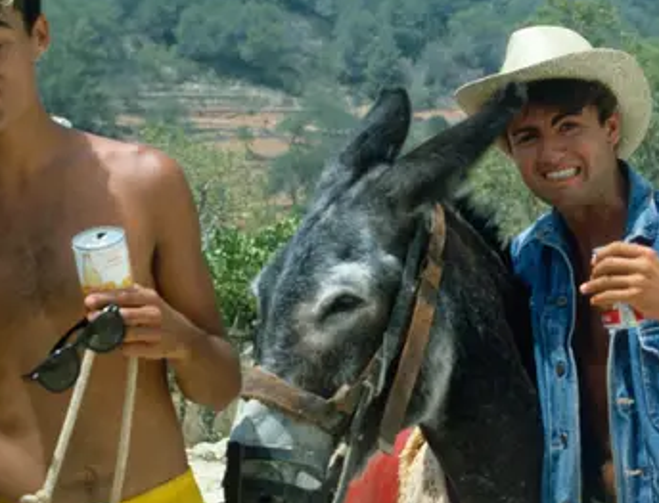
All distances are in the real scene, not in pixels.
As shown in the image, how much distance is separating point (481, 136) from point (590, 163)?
0.80 feet

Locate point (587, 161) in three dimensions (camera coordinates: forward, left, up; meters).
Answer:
(2.93, -0.52, 0.18)

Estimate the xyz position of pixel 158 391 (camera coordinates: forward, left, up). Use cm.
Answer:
(271, 33, -27)

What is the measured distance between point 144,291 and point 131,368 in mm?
143

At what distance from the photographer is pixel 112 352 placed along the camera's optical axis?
258cm

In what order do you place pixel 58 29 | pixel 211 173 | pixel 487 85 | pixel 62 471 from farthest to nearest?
pixel 58 29, pixel 211 173, pixel 487 85, pixel 62 471

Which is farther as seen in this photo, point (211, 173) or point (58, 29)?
point (58, 29)

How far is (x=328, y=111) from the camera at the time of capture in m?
30.6

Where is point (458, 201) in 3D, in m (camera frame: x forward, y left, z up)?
(3.18, -0.29, 0.11)

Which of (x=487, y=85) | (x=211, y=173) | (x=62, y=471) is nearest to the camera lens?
(x=62, y=471)

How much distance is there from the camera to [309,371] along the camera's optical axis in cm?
274

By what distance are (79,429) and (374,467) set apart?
1.45 metres

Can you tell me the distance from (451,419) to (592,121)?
27.0 inches

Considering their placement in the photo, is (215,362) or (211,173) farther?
(211,173)

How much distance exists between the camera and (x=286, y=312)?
2.77 meters

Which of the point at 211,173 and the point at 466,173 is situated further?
the point at 211,173

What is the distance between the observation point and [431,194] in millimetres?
2849

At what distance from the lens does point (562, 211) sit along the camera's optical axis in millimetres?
3031

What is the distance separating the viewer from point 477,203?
327cm

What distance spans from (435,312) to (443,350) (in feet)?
0.27

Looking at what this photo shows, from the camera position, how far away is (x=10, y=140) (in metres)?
2.69

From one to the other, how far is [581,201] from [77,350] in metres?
1.12

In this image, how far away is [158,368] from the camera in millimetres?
2709
